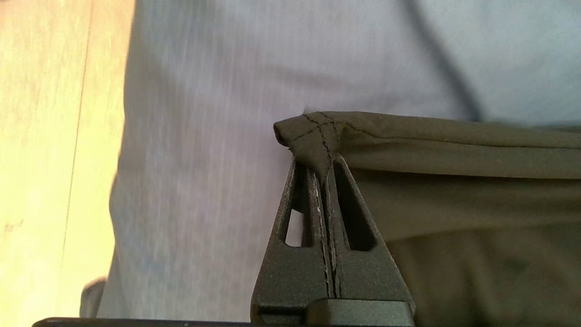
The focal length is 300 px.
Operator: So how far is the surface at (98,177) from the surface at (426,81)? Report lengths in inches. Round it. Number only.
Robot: 30
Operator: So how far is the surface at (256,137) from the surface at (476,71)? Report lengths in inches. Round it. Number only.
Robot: 6
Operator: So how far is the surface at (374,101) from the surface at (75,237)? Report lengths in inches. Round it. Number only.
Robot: 30
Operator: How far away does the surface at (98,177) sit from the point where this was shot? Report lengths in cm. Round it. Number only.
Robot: 71
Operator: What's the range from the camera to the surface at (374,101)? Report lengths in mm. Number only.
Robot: 193
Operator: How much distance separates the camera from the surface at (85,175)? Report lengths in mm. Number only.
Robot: 712
